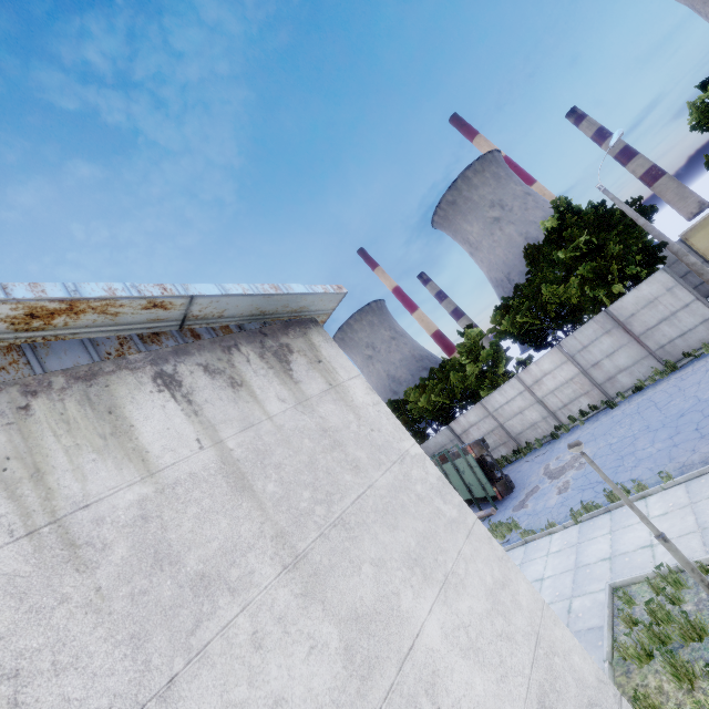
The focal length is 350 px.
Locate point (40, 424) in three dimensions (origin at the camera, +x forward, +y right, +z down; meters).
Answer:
(2.96, -2.62, 0.59)

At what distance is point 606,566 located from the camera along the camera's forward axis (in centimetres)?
861

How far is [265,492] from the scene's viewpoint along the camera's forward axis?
3662 millimetres

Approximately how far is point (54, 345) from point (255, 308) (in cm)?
221

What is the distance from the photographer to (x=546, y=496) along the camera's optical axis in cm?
1398

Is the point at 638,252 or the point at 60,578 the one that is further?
the point at 638,252

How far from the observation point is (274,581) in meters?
3.19

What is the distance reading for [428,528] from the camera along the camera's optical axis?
4.55 metres

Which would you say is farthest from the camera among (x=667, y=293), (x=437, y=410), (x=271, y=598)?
(x=437, y=410)

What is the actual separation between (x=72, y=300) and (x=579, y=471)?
53.7 ft

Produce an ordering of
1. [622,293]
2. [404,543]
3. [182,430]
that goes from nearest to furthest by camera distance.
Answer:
1. [182,430]
2. [404,543]
3. [622,293]

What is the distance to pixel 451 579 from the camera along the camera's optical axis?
167 inches

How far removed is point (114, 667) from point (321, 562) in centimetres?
173

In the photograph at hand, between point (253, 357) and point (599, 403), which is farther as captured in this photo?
point (599, 403)

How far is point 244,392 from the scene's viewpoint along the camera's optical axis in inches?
170

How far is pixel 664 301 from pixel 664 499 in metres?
11.0

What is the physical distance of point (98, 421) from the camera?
3215 mm

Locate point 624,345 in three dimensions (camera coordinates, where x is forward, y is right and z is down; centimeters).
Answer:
(1739, 1323, -46)

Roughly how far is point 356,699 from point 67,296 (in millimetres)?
4273

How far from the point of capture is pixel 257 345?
495 centimetres

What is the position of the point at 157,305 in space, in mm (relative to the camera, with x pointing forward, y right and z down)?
(3852, -2136, -536)

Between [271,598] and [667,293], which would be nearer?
[271,598]

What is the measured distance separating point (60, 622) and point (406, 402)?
105 ft
